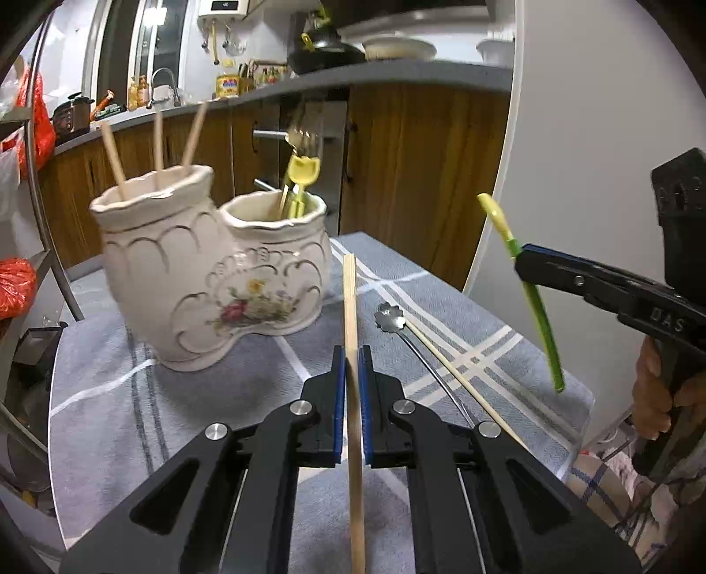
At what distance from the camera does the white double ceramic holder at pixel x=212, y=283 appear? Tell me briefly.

The white double ceramic holder at pixel x=212, y=283 lies at roughly 0.147 m from the camera.

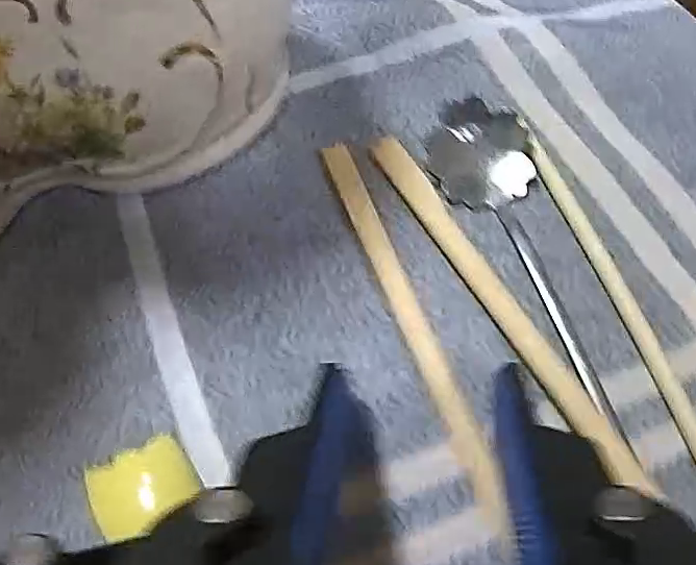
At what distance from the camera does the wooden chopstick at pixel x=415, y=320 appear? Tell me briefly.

The wooden chopstick at pixel x=415, y=320 lies at roughly 0.139 m from the camera.

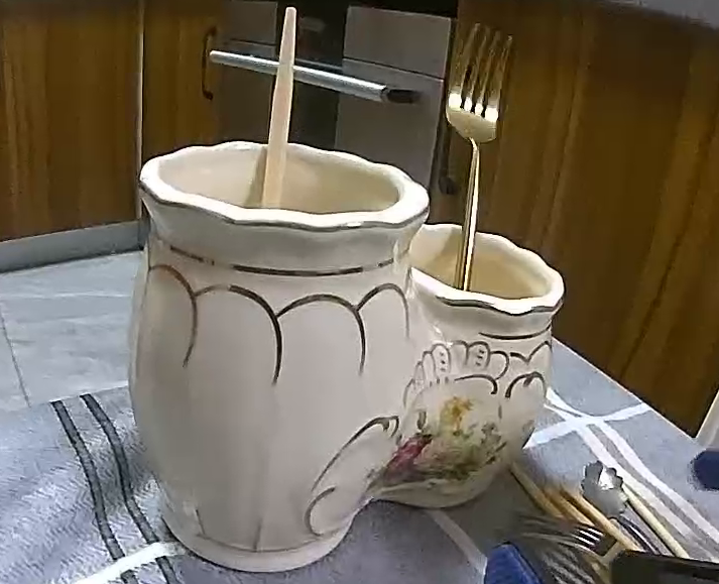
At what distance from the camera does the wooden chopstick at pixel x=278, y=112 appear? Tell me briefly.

The wooden chopstick at pixel x=278, y=112 lies at roughly 0.210 m from the camera.

